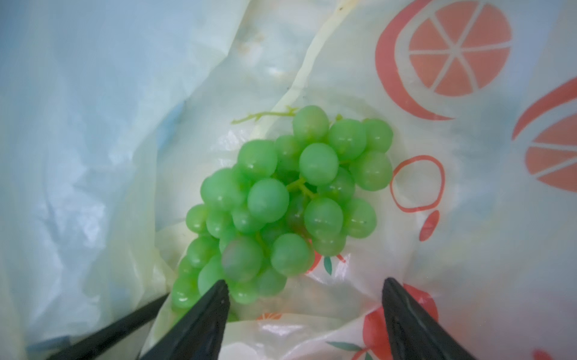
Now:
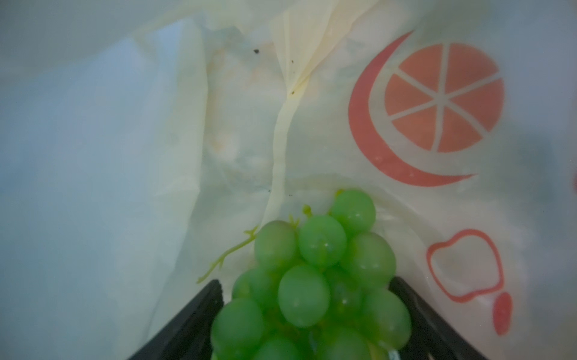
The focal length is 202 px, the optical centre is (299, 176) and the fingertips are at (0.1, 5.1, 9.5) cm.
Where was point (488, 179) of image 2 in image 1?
[461, 124]
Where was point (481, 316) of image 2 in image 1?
[414, 225]
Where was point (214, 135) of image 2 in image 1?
[243, 41]
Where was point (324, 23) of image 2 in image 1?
out of view
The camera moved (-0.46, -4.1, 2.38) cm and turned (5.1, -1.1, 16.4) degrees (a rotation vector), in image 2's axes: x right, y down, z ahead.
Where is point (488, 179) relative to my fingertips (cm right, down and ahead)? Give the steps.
Same point in image 1: (461, 124)
Lens distortion: small
Corrected for the turn = (461, 124) rotated by (-5.1, 1.1, -16.4) degrees = (444, 99)
Shift in y = 99 − 179 = -80 px
Pixels from centre = 99 − 176 = -77 px
Depth = (focal length × move down − pixels from centre × move ahead) ÷ shift = (202 × (-4.1) − (-77) × 2.38) ÷ (-80) = (-828.2 − (-183.26)) ÷ (-80) = -644.94 ÷ (-80) = 8.1 cm
Right of the camera = (x − centre x) × depth ÷ focal length = (488 − 299) × 8.1 ÷ 202 = 7.6 cm
Down from the camera = (y − centre y) × depth ÷ focal length = (179 − 176) × 8.1 ÷ 202 = 0.1 cm
Offset = (right, down, depth) − fingertips = (7.6, 0.1, 8.1) − (0.1, 5.1, 9.5) = (7.5, -5.0, -1.4) cm
Between the fingers? no
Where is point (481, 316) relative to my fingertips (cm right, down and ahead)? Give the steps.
Same point in image 1: (414, 225)
Lens distortion: small
Corrected for the turn = (414, 225) rotated by (-5.1, 1.1, -16.4) degrees = (433, 208)
Shift in y = 208 − 316 = -108 px
Pixels from centre = 208 − 176 = 32 px
Depth = (focal length × move down − pixels from centre × move ahead) ÷ shift = (202 × (-4.1) − 32 × 2.38) ÷ (-108) = (-828.2 − 76.16) ÷ (-108) = -904.36 ÷ (-108) = 8.4 cm
Right of the camera ≈ 7.5 cm
Down from the camera ≈ 5.5 cm
Offset = (right, down, depth) − fingertips = (7.5, 5.5, 8.4) − (0.1, 5.1, 9.5) = (7.4, 0.4, -1.1) cm
Between the fingers? no
